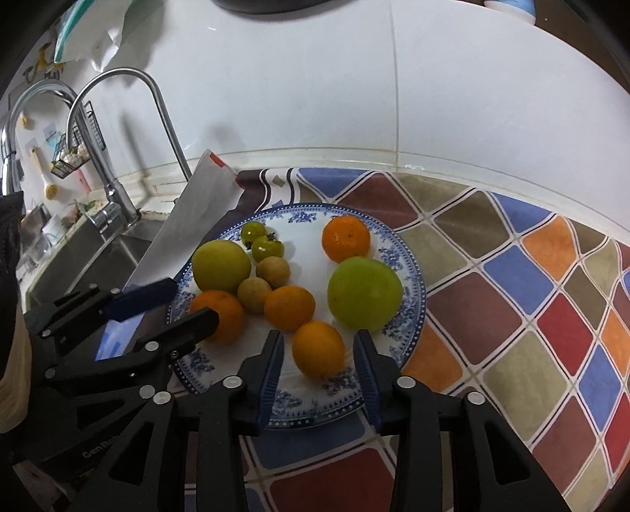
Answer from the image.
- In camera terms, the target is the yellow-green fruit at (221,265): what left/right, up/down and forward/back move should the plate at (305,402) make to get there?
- 0.065 m to the left; 0.081 m up; 0.046 m forward
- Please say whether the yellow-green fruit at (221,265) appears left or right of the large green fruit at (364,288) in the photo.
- left
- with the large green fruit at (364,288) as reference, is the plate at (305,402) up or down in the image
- down
